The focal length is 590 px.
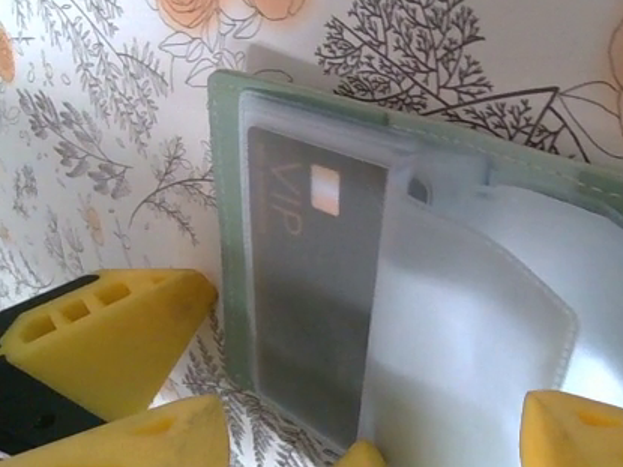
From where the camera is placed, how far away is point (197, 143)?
192mm

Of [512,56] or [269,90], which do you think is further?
[269,90]

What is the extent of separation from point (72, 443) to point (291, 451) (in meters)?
0.134

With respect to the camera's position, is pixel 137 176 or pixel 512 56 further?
pixel 137 176

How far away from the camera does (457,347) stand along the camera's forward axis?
0.115 meters

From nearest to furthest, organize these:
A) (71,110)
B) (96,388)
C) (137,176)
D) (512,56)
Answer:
(512,56) → (96,388) → (137,176) → (71,110)

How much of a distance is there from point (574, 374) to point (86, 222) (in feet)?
0.774

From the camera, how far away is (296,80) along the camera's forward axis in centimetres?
14.9

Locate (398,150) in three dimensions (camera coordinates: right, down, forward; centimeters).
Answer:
(1.8, -1.7, 11.7)

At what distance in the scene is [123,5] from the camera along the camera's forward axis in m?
0.202

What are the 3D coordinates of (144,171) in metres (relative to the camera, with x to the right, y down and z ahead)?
(-0.062, -0.023, 0.224)

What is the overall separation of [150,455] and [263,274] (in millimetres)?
92

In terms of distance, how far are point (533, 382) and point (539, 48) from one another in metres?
0.060

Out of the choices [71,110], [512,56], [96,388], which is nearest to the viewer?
[512,56]

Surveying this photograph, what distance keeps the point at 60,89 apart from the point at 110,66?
5.2 cm

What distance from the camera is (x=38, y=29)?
10.24 inches

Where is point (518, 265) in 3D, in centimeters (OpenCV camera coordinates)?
(3.7, 0.6, 10.3)

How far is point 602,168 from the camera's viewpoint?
9.7 centimetres

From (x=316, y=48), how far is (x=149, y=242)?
12.6 centimetres

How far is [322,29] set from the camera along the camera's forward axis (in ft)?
0.451

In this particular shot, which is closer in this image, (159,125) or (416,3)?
(416,3)

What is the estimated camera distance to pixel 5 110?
0.323m

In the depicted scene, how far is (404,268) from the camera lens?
0.119 metres
